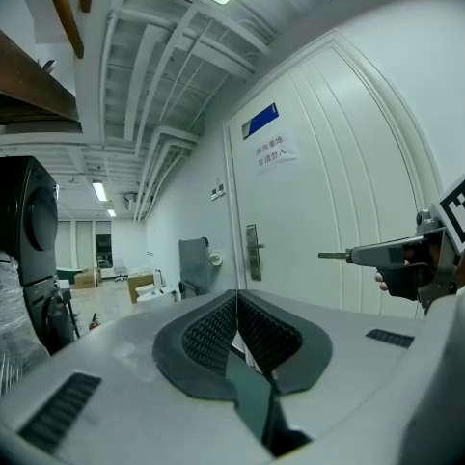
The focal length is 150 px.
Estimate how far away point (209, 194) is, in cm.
132.0
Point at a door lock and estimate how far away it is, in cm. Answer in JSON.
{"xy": [252, 252], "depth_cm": 85.4}
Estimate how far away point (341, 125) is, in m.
0.465
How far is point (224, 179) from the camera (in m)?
1.141
